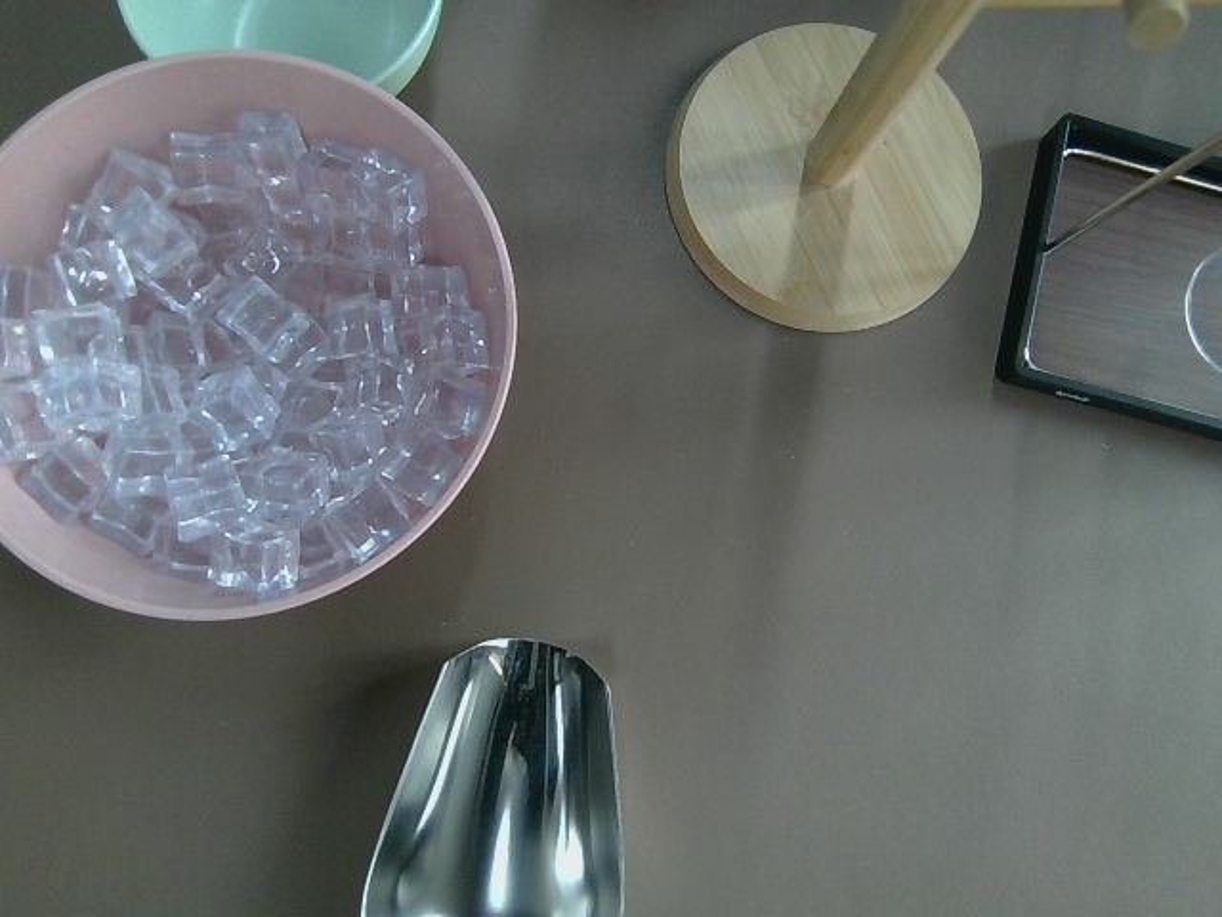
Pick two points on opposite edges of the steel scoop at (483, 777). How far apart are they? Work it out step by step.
Physical size ~ 8.3 cm
Edge pixels: (401, 777), (615, 777)
Apparent size = 615 - 401 = 214 px
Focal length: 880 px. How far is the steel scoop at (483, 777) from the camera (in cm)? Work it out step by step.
Depth = focal length * physical size / apparent size = 880 * 8.3 / 214 = 34.1 cm
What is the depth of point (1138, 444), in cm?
40.9
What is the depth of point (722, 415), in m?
0.40
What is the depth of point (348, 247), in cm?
35.5
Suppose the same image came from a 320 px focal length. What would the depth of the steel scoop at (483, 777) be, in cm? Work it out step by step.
Depth = focal length * physical size / apparent size = 320 * 8.3 / 214 = 12.4 cm
